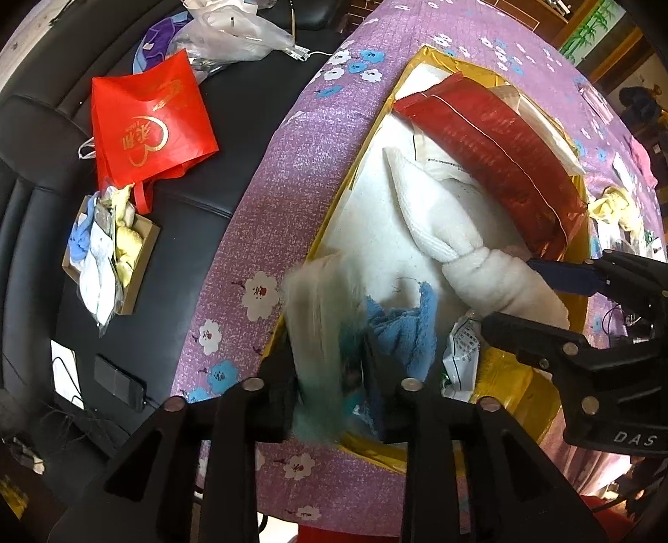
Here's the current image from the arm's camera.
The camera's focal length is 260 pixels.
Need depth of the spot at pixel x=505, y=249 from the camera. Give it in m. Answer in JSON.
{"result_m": 0.156}

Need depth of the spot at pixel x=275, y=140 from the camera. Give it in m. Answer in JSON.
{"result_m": 0.170}

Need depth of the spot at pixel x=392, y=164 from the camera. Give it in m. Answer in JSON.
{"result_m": 0.158}

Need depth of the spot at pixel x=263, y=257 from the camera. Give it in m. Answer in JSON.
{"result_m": 0.151}

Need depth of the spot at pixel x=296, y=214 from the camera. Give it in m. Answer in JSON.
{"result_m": 0.155}

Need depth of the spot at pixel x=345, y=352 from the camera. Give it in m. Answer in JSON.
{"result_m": 0.099}

